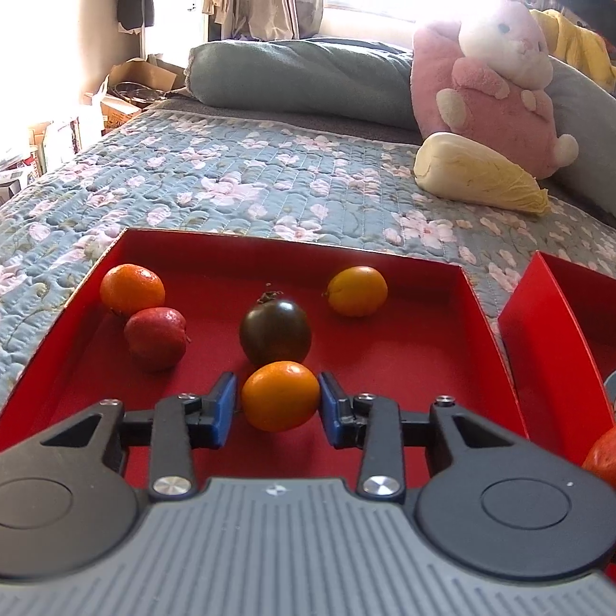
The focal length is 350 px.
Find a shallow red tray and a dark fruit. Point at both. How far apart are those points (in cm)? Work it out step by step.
Shallow red tray: at (428, 343), depth ≈ 21.1 cm
Dark fruit: at (276, 332), depth ≈ 16.4 cm
Difference across the image ≈ 9.8 cm
Depth difference = 21.1 - 16.4 = 4.7 cm
Straight-line distance = sqrt(difference across the image^2 + depth difference^2) = sqrt(9.8^2 + 4.7^2) = 10.9 cm
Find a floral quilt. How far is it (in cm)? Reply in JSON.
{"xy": [46, 247], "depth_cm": 25.9}
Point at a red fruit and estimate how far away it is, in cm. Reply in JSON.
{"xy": [154, 332], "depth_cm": 17.2}
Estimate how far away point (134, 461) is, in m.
0.140
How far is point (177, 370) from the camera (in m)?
0.185
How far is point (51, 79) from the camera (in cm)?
116.2
